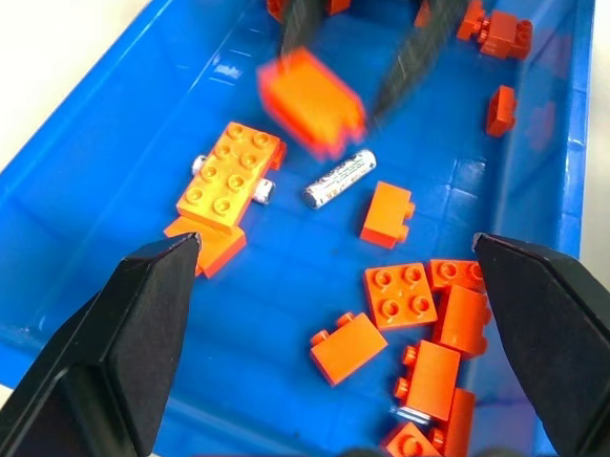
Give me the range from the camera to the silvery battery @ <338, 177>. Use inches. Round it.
about 9 inches
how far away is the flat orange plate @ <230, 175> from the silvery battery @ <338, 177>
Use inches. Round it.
about 2 inches
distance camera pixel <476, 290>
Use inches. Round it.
about 8 inches
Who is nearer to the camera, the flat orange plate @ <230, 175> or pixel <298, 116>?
pixel <298, 116>
